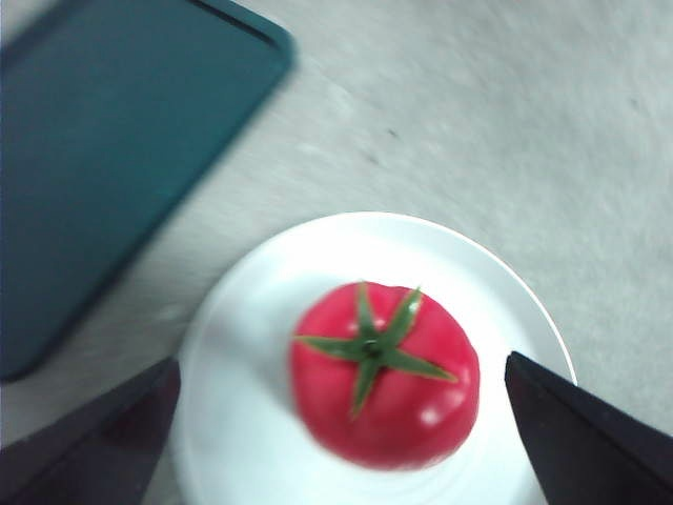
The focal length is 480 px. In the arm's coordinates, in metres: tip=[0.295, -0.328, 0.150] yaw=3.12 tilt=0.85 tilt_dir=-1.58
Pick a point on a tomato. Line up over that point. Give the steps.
Tomato: pixel (383, 375)
Going straight down, the gripper lands at: (349, 410)
Gap right in the image ~ 0.013 m
Gap up in the image ~ 0.012 m
Image right, in the arm's axes = (cos(yaw), sin(yaw)) = (cos(3.12), sin(3.12)) = (-1.000, 0.022)
Image up, in the arm's axes = (-sin(yaw), cos(yaw)) = (-0.022, -1.000)
Move = gap right * image right + gap up * image up = 0.013 * (-1.000, 0.022) + 0.012 * (-0.022, -1.000) = (-0.013, -0.012) m
Goal = tip + move = (0.295, -0.328) + (-0.013, -0.012) = (0.282, -0.340) m
Distance to move = sqrt((-0.013)**2 + (-0.012)**2) = 0.018 m
Already lined up (within 0.02 m)? 0.018 < 0.02, so yes
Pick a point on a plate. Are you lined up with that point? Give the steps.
Plate: pixel (252, 306)
Going straight down, the gripper lands at: (349, 410)
Gap right in the image ~ -0.050 m
Gap up in the image ~ 0.061 m
Image right, in the arm's axes = (cos(yaw), sin(yaw)) = (cos(3.12), sin(3.12)) = (-1.000, 0.022)
Image up, in the arm's axes = (-sin(yaw), cos(yaw)) = (-0.022, -1.000)
Move = gap right * image right + gap up * image up = -0.050 * (-1.000, 0.022) + 0.061 * (-0.022, -1.000) = (0.049, -0.062) m
Goal = tip + move = (0.295, -0.328) + (0.049, -0.062) = (0.344, -0.390) m
Distance to move = sqrt(0.049**2 + (-0.062)**2) = 0.079 m
Lined up (within 0.02 m)? 0.079 >= 0.02, so no
